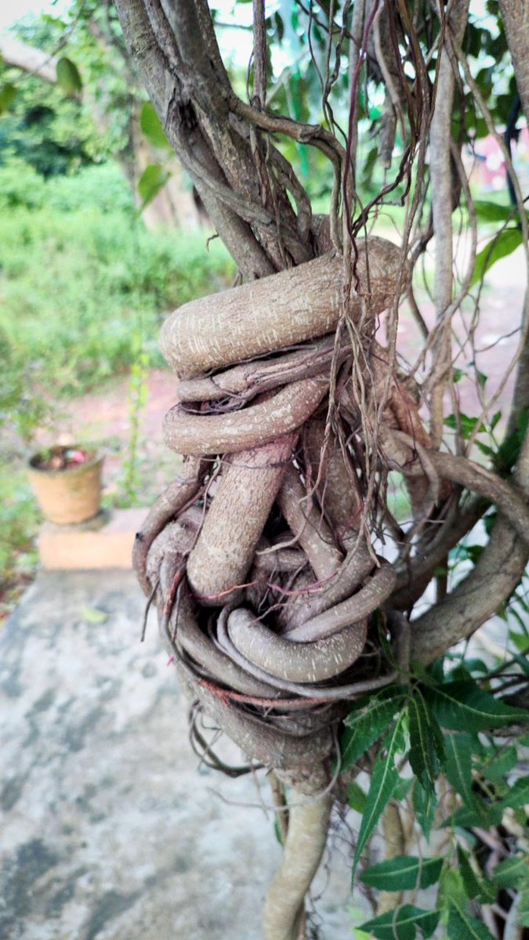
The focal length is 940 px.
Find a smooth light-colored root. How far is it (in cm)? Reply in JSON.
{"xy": [275, 311], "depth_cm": 85.1}
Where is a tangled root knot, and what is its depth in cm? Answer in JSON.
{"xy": [277, 504], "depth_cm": 96.6}
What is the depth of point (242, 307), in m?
0.861
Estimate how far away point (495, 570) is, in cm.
99.5
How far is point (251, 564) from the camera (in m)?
0.963
